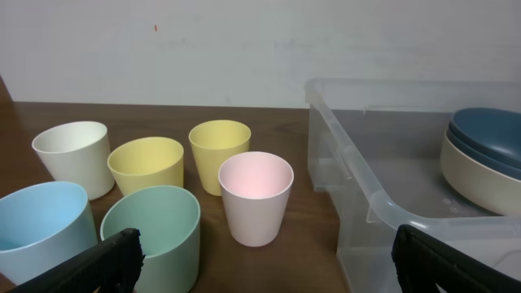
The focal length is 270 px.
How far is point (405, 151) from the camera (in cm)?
42.1
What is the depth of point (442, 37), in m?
0.52
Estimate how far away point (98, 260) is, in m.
0.07
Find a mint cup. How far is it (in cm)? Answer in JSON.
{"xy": [159, 211], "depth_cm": 25.3}
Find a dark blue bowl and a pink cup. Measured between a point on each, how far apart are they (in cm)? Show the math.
Dark blue bowl: pixel (485, 127), depth ≈ 33.0 cm
Pink cup: pixel (256, 172), depth ≈ 30.4 cm
Offset in the image plane ≈ 29.4 cm
Depth offset = 33.0 − 30.4 = 2.6 cm
Total distance = √(offset in the image plane² + depth offset²) = √(29.4² + 2.6²) = 29.5 cm
